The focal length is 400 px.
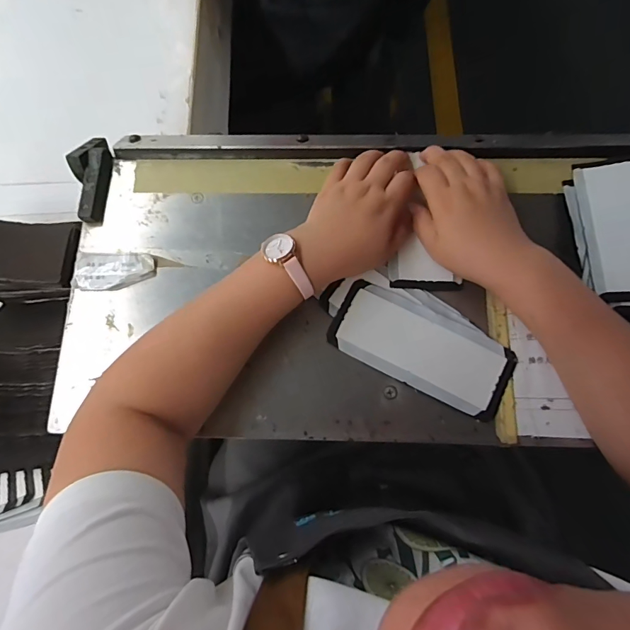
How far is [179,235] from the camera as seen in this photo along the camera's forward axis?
0.409 meters

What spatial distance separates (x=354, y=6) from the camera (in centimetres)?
76.4

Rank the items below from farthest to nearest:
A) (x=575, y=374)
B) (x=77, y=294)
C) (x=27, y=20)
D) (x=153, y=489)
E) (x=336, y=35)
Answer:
(x=336, y=35)
(x=27, y=20)
(x=77, y=294)
(x=575, y=374)
(x=153, y=489)

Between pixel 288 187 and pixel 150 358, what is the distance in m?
0.224

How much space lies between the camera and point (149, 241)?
407 mm

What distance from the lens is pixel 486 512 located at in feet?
1.499

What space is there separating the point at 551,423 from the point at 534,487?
0.207m

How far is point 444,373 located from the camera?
360 millimetres

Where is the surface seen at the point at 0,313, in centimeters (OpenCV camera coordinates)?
(-40.6, -0.2, 51.6)

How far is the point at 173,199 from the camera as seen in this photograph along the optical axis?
41.9 cm

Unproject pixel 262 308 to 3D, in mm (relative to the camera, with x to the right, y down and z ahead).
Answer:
(-44, -5, 334)

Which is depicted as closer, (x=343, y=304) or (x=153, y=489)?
(x=153, y=489)

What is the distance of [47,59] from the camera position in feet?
2.047

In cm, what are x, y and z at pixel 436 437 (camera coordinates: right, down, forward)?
(10.7, 10.8, 35.3)

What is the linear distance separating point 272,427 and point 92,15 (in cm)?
70.9

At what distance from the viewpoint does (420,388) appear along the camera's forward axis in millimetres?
361

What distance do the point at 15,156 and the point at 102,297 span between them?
15.63 inches

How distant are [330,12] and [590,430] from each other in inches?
33.27

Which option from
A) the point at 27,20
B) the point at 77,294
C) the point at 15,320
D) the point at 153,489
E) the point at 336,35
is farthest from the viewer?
the point at 336,35

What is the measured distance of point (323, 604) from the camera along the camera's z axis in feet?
0.685

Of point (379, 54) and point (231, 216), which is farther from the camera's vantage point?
point (379, 54)

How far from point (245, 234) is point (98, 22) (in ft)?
1.686

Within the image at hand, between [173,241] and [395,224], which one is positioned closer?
[395,224]
